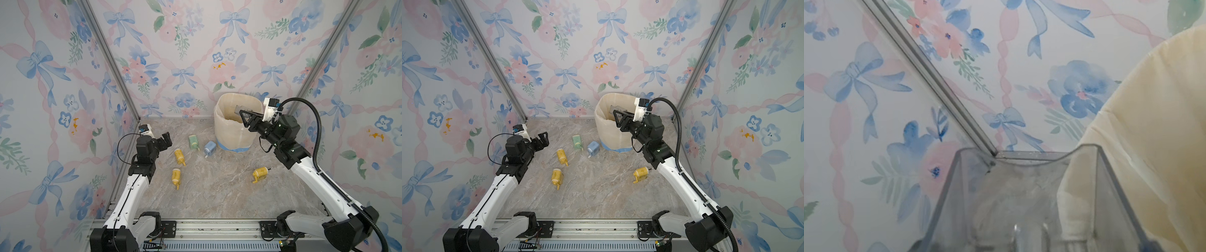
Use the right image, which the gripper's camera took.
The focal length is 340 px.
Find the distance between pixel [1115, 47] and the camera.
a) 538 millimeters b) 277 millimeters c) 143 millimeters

a

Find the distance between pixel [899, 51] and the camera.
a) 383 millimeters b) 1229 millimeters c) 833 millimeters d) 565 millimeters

c

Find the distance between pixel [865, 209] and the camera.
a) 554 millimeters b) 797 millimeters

b

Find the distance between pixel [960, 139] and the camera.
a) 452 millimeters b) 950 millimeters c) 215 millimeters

b

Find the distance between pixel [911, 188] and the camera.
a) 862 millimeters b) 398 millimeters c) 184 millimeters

a

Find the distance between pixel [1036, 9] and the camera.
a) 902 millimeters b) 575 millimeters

b

